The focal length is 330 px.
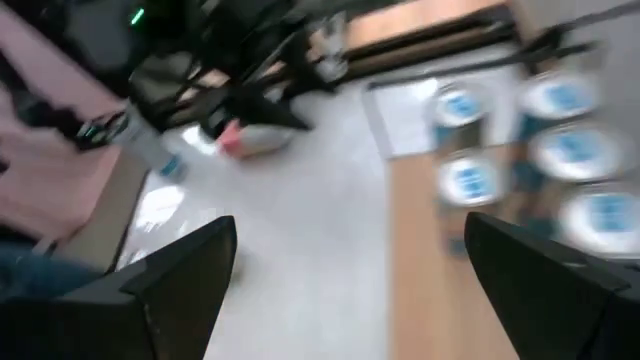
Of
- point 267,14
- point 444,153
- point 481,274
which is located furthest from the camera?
point 444,153

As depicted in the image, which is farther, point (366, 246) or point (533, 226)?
point (366, 246)

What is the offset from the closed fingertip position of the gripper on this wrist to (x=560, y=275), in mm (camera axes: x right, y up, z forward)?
(44, -3, -37)

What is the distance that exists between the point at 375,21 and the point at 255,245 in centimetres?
51.9

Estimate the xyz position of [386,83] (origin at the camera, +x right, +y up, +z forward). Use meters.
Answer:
(0.123, 0.177, 0.588)

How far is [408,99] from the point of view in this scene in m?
0.55

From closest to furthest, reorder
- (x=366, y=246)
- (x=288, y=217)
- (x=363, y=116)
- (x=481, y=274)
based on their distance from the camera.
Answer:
(x=481, y=274)
(x=366, y=246)
(x=288, y=217)
(x=363, y=116)

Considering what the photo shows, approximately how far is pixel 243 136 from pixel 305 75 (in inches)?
8.31

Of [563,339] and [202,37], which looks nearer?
[563,339]

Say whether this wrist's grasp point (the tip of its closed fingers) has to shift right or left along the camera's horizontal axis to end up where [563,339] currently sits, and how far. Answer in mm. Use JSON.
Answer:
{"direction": "right", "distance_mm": 44}

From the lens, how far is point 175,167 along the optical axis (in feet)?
2.04

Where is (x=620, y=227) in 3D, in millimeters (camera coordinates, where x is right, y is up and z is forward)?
(192, -30, 204)

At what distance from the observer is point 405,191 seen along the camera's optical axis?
41.7cm

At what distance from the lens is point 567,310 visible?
7.0cm

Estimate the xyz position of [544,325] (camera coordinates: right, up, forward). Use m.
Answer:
(0.053, -0.034, 0.076)

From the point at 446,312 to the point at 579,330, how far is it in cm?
29.3

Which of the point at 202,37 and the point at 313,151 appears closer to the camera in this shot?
the point at 202,37

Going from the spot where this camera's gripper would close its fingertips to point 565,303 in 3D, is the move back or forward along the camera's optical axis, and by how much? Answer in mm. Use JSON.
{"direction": "back", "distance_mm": 39}

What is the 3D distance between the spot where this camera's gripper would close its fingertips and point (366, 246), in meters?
0.35

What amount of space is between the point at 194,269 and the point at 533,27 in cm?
61.7

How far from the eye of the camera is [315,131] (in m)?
0.59

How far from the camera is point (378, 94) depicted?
1.906 feet

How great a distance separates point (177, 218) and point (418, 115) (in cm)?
46.7

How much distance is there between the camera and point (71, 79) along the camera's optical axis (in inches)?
33.00

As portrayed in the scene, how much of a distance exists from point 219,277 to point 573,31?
64.6cm

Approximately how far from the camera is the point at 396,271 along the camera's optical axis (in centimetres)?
37.0

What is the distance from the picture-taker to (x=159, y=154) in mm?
583
